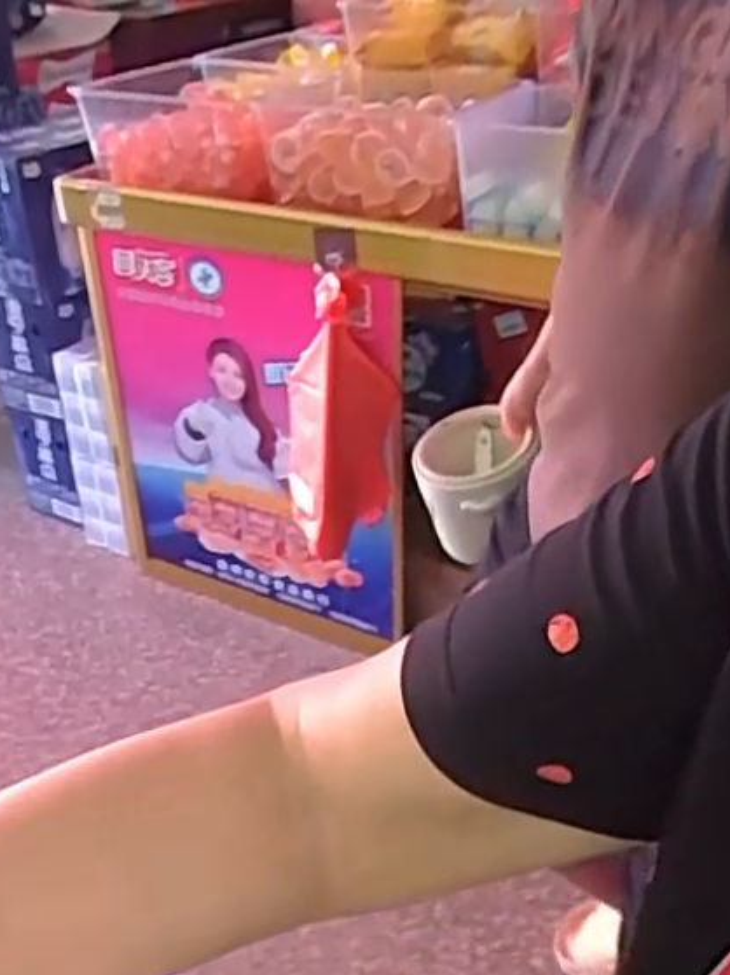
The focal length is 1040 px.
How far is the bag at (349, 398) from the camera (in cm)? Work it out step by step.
Endpoints: (336, 271), (342, 561)
True size ≈ 42.0 cm
Size in the image = sqrt((342 - 336)^2 + (561 - 271)^2) = 290 px
Distance from the camera = focal length * true size / size in the image = 1040 * 42.0 / 290 = 150.6 cm
